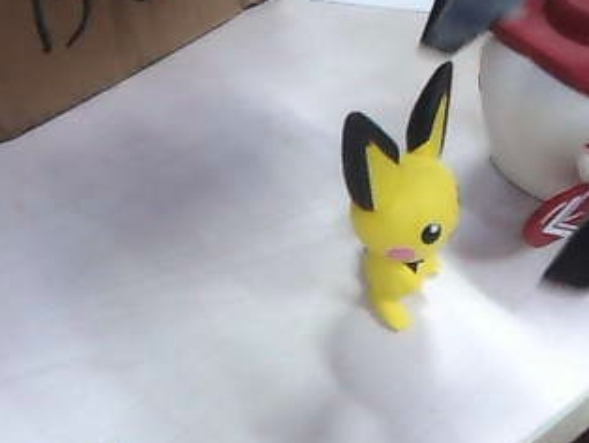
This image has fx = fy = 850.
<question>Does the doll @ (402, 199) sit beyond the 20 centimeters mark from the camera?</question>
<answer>yep</answer>
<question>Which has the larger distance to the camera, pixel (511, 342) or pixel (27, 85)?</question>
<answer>pixel (27, 85)</answer>
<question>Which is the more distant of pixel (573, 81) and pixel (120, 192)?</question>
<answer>pixel (120, 192)</answer>
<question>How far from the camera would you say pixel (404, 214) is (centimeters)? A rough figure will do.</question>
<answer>24</answer>
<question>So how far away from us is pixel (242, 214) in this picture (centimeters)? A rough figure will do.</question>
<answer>30</answer>
